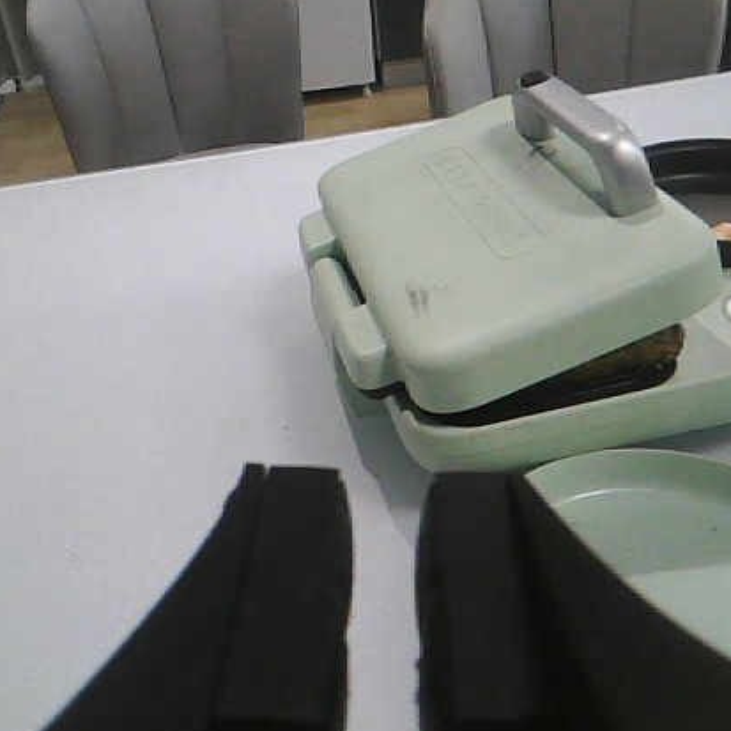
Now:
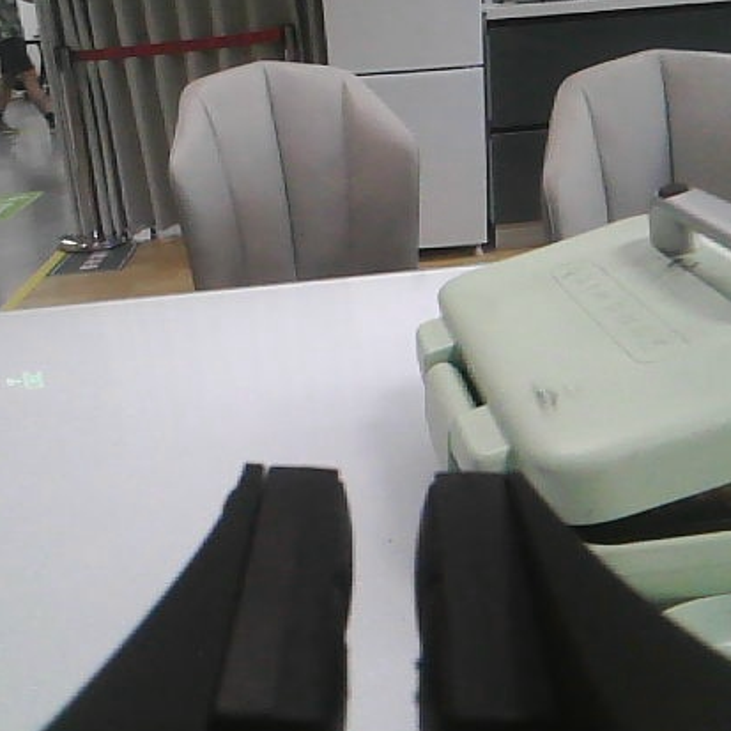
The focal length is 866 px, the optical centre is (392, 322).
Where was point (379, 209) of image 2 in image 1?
[259, 61]
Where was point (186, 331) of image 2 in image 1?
[68, 221]
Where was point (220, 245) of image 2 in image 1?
[92, 105]
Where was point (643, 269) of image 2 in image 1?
[507, 158]
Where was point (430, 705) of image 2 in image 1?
on the gripper
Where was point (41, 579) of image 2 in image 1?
out of view
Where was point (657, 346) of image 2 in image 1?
[516, 241]
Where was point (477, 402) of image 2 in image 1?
[357, 299]
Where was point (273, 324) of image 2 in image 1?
[157, 209]
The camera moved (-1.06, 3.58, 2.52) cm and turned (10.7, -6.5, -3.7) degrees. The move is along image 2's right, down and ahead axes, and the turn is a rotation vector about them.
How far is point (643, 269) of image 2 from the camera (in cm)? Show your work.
Same point in image 1: (507, 158)
Lens distortion: small
With the camera's turn undone = (507, 158) rotated by (-10.7, 6.5, 3.7) degrees = (612, 331)
Disparity in y = 331 - 269 = 62 px
Pixels from centre = 331 - 322 = 9 px
Depth = (focal length * move down - pixels from centre * move ahead) / disparity = (866 * 3.58 - 9 * 2.52) / 62 = (3100.28 - 22.68) / 62 = 3077.6 / 62 = 49.6 cm
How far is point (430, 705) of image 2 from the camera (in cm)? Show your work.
Same point in image 1: it moves with the camera, so can't triangulate
Depth by eye ≈ 8.4 cm
